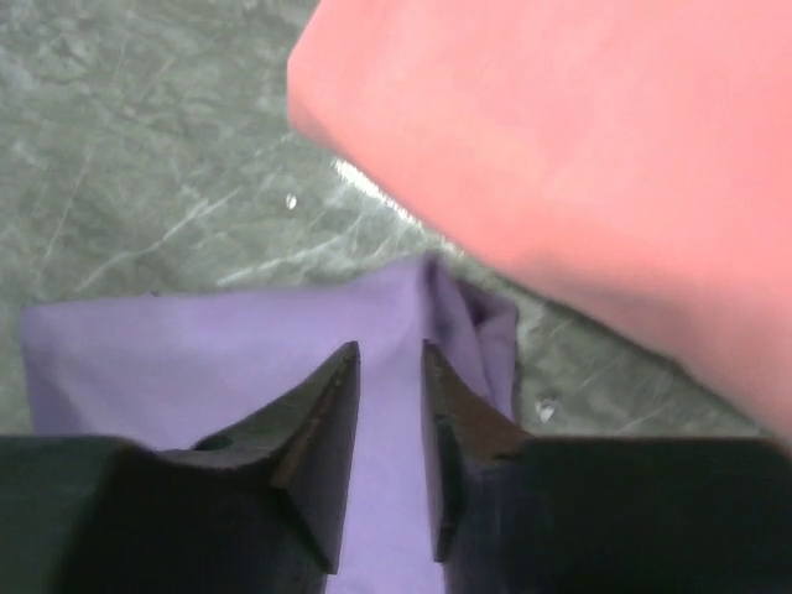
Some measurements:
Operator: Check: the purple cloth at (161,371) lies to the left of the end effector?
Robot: Yep
